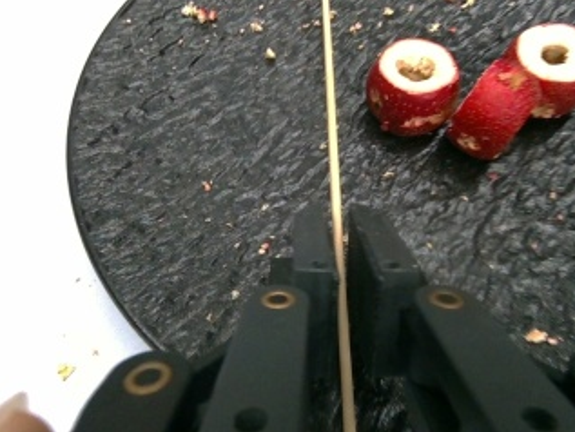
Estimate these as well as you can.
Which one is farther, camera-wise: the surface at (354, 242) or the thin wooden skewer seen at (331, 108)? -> thin wooden skewer seen at (331, 108)
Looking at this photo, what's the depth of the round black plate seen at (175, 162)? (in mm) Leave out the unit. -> 123
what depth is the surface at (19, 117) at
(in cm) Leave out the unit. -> 15.1
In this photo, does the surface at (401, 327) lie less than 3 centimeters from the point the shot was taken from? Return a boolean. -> False
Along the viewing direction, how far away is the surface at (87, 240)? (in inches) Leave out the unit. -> 4.1
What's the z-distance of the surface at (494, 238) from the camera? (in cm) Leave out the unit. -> 11.8
